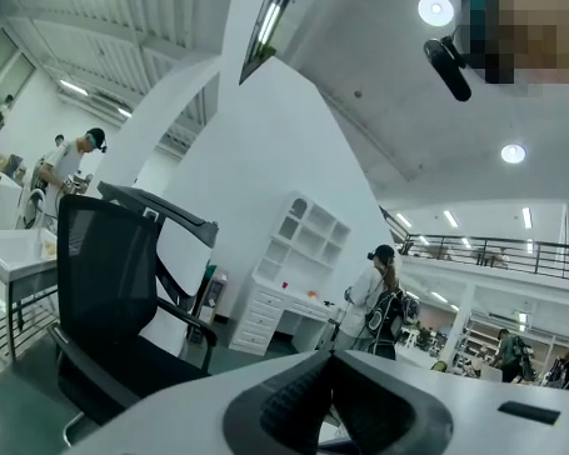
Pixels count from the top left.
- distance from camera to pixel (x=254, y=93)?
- 2.34 m
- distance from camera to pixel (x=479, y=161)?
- 3.68 m
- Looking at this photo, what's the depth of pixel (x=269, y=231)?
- 2.35 m
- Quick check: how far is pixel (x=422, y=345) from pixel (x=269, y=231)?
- 7.12 m
